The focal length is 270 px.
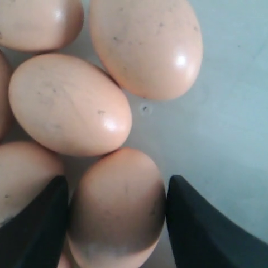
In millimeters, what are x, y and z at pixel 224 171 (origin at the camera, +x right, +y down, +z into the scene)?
(45, 19, 142)

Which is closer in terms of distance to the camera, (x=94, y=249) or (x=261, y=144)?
(x=94, y=249)

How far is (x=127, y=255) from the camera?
101mm

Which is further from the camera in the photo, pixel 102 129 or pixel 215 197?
pixel 215 197

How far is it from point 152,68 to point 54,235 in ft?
0.22

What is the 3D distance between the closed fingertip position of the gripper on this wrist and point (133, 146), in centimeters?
3.3

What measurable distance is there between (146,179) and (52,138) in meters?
0.04

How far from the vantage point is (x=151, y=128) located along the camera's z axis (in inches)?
5.70

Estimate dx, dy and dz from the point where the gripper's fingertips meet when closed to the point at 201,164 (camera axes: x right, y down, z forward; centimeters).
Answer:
(4.1, -1.1, 2.2)

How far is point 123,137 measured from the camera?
114 mm

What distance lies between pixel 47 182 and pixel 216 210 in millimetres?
67

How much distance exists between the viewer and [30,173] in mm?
113

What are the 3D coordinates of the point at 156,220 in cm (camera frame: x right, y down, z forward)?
(0.8, 3.2, 10.6)

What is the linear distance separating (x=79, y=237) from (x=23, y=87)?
6.0 cm

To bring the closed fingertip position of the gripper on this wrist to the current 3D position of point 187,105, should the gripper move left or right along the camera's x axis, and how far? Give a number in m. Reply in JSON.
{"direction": "right", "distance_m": 0.034}

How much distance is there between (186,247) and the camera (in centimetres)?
9.7

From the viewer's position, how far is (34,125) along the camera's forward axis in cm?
10.6

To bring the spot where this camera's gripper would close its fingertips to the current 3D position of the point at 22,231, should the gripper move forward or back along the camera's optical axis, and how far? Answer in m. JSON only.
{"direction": "back", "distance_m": 0.046}

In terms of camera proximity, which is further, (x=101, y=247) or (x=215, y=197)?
(x=215, y=197)

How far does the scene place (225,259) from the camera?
0.07m

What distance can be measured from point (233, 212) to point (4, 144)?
116mm

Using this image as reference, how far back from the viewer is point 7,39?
10.9 centimetres

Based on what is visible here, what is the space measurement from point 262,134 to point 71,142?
92mm

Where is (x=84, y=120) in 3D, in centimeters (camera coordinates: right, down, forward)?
(-1.9, -0.5, 10.2)

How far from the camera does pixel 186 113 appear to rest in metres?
0.14
